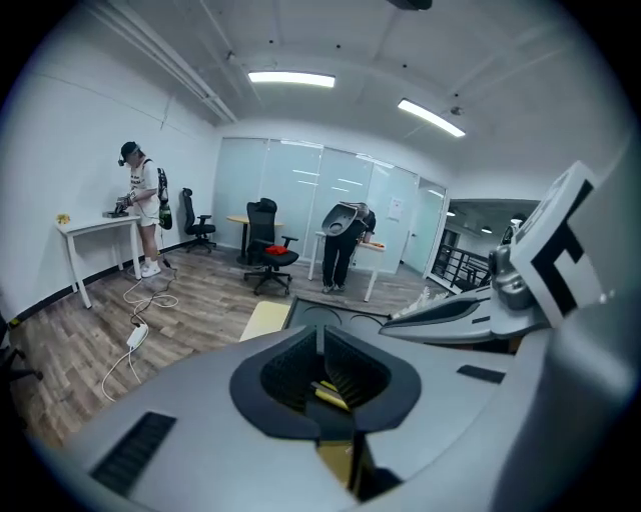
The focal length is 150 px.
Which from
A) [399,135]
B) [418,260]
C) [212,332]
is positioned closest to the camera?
[212,332]

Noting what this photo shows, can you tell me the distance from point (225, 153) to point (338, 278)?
341.4 cm

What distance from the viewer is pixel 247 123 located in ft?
8.016

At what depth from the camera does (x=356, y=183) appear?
9.424 ft

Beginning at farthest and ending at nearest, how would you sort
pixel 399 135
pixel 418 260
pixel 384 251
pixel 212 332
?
pixel 418 260 > pixel 399 135 > pixel 384 251 > pixel 212 332

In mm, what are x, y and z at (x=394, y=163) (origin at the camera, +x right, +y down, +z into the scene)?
(1598, -1952, 2777)

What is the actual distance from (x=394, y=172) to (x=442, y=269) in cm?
269.9

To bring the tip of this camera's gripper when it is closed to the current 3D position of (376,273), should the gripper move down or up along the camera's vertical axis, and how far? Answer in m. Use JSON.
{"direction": "down", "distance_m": 0.198}

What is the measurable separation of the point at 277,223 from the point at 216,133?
2.610 metres

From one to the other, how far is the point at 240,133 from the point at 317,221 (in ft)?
8.433

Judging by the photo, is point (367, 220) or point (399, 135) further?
point (399, 135)

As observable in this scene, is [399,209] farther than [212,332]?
Yes

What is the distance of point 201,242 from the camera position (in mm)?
2707

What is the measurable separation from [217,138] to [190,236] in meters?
2.242

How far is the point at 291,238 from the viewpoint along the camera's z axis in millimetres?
2037

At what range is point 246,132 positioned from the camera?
2501 millimetres

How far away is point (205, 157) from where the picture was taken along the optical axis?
7.778ft

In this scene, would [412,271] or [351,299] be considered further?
[412,271]

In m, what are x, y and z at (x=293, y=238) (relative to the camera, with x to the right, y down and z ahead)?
(-0.353, -0.214, 2.050)

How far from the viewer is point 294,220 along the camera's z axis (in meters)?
3.000

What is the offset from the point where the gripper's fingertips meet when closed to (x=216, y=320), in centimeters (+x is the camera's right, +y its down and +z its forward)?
(-93.2, 54.7, 103.6)

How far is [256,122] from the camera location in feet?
8.052

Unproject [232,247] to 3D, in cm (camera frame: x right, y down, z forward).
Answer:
(-191.5, -14.5, 307.7)

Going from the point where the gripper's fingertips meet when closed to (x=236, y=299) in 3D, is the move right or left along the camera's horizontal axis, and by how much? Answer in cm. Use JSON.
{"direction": "left", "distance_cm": 91.5}

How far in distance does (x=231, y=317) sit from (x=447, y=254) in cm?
471.5

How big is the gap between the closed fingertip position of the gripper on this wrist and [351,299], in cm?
201.0

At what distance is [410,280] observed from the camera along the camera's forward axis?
10.441ft
